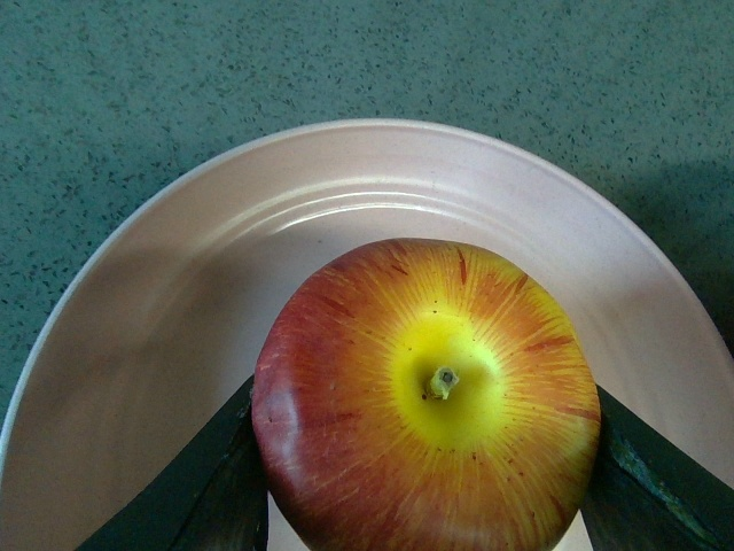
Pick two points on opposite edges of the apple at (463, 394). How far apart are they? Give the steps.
Real size ≈ 5.9 cm
Edge pixels: (254, 394), (595, 394)
Size in pixels = 595 - 254 = 341 px
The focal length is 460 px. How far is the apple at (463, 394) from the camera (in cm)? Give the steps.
Distance from the camera = focal length * real size / size in pixels = 460 * 5.9 / 341 = 8.0 cm
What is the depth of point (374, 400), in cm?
7.4
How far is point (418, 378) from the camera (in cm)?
7.8
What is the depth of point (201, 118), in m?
0.178
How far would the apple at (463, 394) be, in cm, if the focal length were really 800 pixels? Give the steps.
Distance from the camera = focal length * real size / size in pixels = 800 * 5.9 / 341 = 13.8 cm
